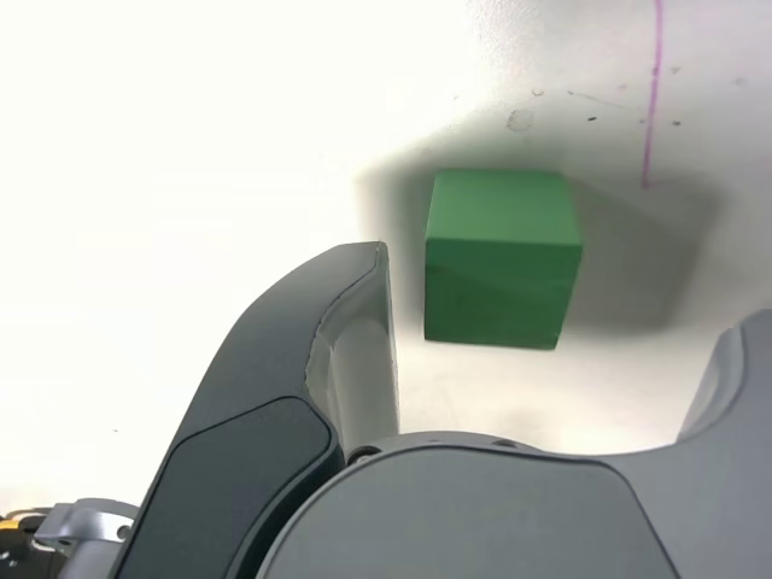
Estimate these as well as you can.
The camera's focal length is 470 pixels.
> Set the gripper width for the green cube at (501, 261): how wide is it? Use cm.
3.9 centimetres.
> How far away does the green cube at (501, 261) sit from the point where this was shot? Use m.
0.120 metres.
